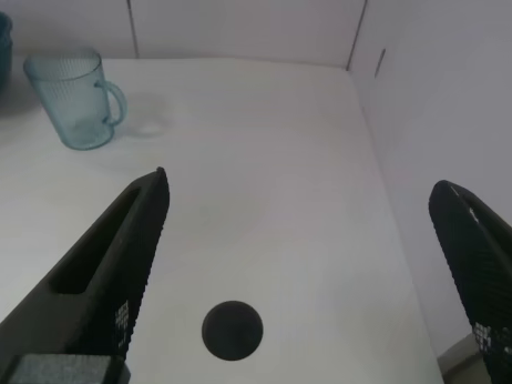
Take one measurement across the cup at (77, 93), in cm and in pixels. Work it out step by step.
Actual span ~ 7.6 cm
Opposite edges: (46, 111), (104, 80)
Span in the image = sqrt((104 - 46)**2 + (111 - 80)**2) = 66 px
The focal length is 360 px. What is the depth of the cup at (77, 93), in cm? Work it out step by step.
Depth = focal length * actual span / span in the image = 360 * 7.6 / 66 = 41.5 cm
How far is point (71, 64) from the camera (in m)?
0.441
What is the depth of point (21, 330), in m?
0.068
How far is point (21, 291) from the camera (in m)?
0.350
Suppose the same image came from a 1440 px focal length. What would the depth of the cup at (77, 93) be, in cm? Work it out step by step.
Depth = focal length * actual span / span in the image = 1440 * 7.6 / 66 = 165.8 cm
